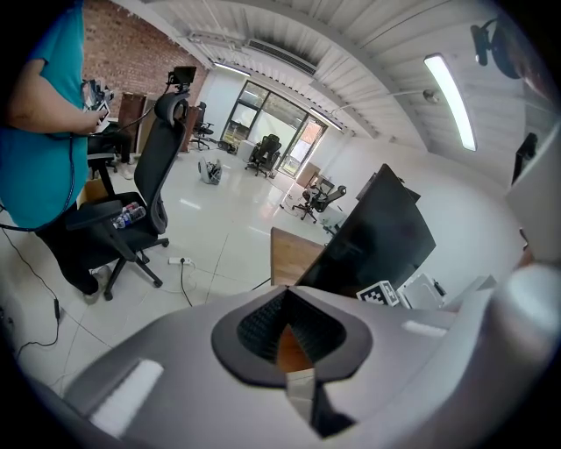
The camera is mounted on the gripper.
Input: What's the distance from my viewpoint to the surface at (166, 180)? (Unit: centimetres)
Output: 148.1 cm
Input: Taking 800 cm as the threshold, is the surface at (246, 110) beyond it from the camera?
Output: No
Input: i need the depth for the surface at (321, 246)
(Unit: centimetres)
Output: 74.6 cm
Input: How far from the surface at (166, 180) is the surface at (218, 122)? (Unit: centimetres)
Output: 374.9 cm
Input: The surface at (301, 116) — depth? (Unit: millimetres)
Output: 4007 mm
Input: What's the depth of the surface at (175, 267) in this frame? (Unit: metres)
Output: 0.832 m
